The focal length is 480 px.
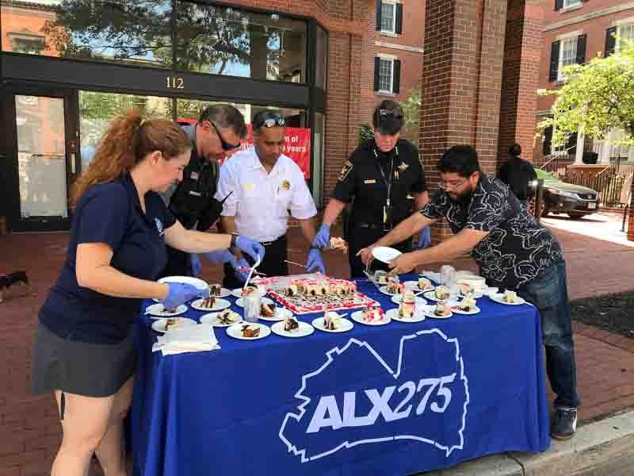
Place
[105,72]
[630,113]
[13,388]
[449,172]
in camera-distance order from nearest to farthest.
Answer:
[449,172]
[13,388]
[105,72]
[630,113]

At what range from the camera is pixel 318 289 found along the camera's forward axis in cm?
255

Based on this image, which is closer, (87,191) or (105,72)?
(87,191)

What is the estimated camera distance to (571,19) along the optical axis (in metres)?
23.0

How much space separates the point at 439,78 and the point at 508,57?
3.26 meters

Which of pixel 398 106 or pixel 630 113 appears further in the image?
pixel 630 113

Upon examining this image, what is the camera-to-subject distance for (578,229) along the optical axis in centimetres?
1163

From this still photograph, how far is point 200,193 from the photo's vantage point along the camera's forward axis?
278 centimetres

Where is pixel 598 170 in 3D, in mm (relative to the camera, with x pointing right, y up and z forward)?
(11998, 2852, 20531)

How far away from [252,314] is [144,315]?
52cm

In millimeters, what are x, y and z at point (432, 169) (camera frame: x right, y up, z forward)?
(1670, 993, 6984)

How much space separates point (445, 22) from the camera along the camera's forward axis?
21.6 feet

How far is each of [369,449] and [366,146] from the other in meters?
2.09

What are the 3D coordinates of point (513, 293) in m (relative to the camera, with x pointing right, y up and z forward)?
(1.04, -0.29, 2.56)

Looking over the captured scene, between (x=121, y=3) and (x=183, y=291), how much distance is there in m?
8.48

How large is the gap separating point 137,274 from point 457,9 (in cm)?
609

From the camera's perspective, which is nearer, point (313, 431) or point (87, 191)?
point (87, 191)

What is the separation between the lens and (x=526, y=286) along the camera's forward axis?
2689mm

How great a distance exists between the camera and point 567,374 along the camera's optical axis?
109 inches

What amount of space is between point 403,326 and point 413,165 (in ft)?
5.47

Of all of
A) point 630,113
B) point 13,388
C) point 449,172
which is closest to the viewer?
point 449,172

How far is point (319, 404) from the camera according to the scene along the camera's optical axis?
2033 millimetres

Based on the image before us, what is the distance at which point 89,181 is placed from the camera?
1716 mm
